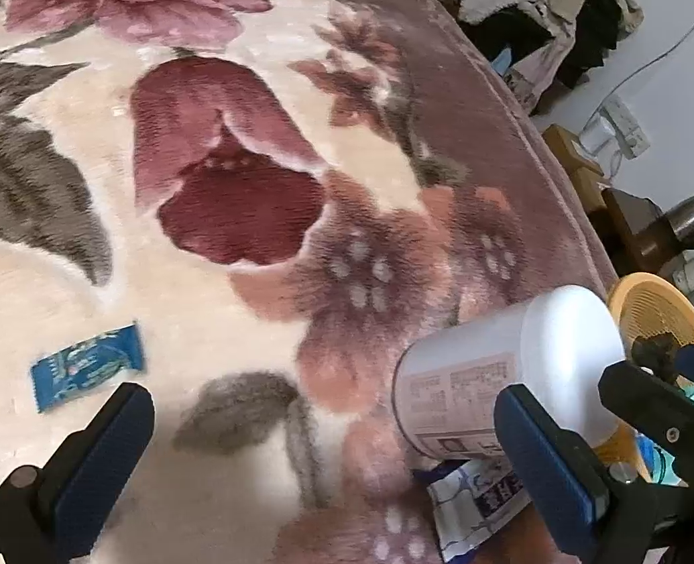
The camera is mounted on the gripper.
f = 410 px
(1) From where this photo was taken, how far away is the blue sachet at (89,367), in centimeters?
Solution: That's 20.1 cm.
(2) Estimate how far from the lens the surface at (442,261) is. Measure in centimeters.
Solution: Estimated at 36.7 cm.
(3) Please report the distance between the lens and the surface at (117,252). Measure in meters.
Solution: Around 0.259 m.
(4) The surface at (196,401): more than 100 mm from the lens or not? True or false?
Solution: True
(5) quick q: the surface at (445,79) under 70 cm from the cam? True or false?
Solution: True
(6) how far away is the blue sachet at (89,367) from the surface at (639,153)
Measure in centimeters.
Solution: About 176.4 cm.
